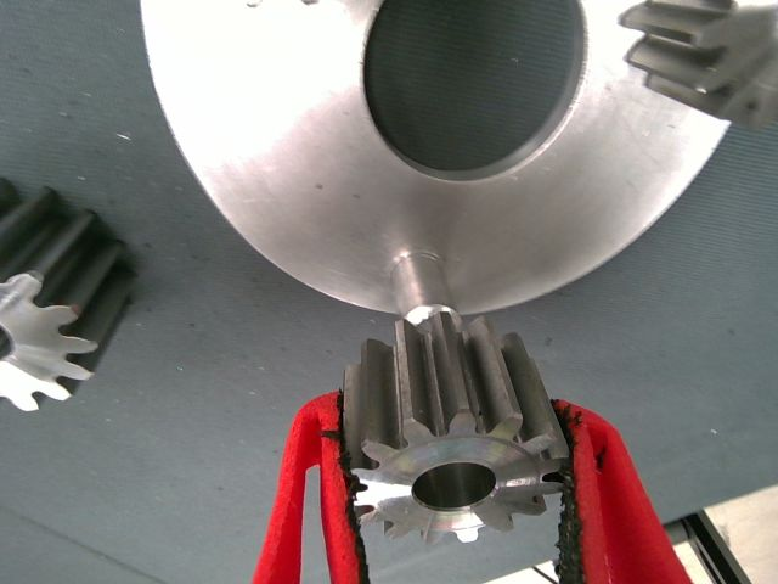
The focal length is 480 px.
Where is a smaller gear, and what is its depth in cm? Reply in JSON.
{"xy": [454, 445], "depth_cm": 7.9}
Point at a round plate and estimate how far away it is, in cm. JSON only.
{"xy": [280, 181], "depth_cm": 11.6}
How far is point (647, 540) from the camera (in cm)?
6.8
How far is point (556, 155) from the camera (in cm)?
12.2
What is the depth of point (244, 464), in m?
0.191
